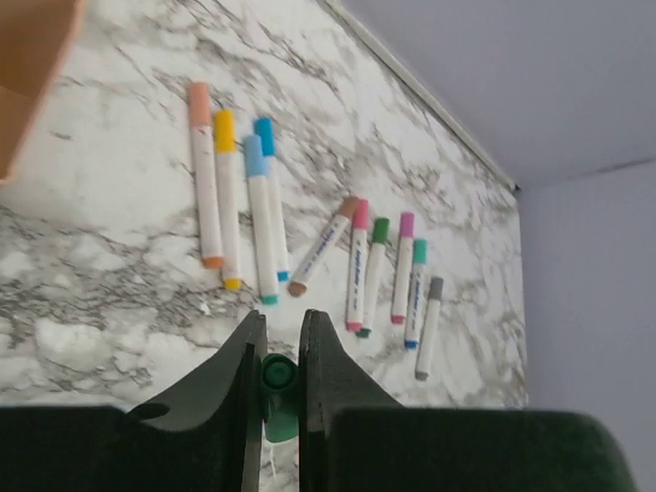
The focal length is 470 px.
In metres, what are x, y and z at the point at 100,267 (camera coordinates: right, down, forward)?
(-0.122, 0.011, 0.248)

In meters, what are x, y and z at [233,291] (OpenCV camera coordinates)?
(-0.064, 0.031, 0.318)

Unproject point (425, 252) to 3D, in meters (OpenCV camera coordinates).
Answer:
(0.106, 0.008, 0.524)

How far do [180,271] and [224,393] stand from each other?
218 millimetres

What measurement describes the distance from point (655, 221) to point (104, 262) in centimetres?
81.3

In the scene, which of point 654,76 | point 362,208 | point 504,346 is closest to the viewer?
point 362,208

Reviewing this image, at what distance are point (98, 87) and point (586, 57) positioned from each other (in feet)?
1.76

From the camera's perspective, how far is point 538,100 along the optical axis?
2.110 feet

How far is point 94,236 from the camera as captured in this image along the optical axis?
0.25 m

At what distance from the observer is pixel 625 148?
75.4 cm

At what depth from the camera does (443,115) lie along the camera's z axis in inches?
25.51

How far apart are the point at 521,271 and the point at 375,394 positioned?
2.714 ft

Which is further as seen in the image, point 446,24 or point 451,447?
point 446,24

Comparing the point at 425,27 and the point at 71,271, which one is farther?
the point at 425,27

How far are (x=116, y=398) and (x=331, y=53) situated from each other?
0.36m

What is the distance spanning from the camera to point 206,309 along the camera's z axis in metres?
0.30

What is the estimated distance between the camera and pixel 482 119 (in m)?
0.69

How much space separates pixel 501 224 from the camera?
2.525 ft

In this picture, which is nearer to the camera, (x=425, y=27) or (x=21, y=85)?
(x=21, y=85)

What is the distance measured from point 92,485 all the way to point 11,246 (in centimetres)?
22.7

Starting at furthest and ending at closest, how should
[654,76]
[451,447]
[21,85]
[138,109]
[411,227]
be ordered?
[654,76], [411,227], [138,109], [21,85], [451,447]

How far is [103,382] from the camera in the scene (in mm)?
239

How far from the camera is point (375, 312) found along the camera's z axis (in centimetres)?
44.8
